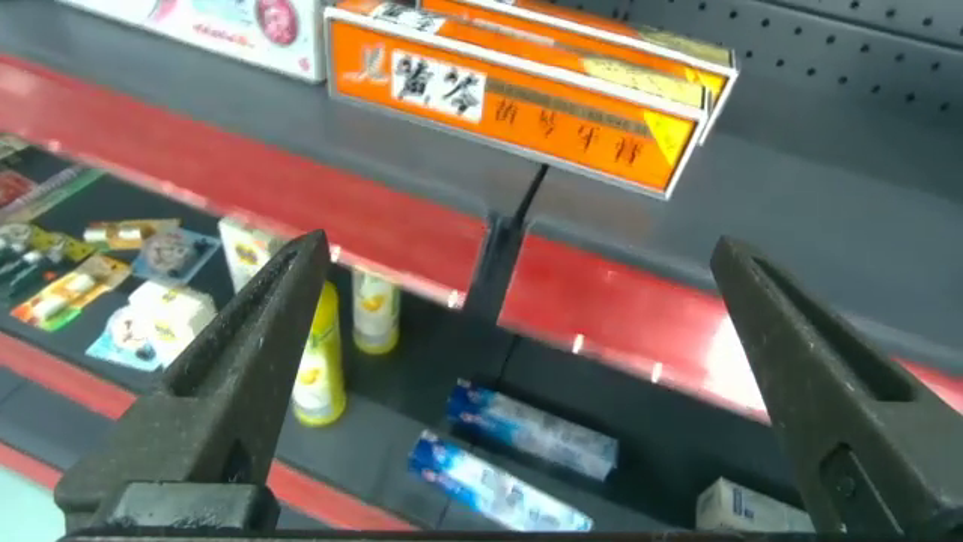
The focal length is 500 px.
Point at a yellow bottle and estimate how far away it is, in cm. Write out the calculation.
Pixel: (376, 300)
Endpoints: (352, 311), (399, 311)
Size in the image = 399 - 352 = 47 px
Real size ≈ 5.6 cm
Depth = focal length × real size / size in the image = 500 × 5.6 / 47 = 59.6 cm
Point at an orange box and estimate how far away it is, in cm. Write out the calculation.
Pixel: (590, 113)
Endpoints: (326, 34), (695, 145)
Size in the image = √((695 - 326)² + (145 - 34)²) = 385 px
Real size ≈ 19.2 cm
Depth = focal length × real size / size in the image = 500 × 19.2 / 385 = 24.9 cm
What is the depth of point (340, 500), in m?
0.526
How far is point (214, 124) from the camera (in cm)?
24.2
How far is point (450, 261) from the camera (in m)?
0.228
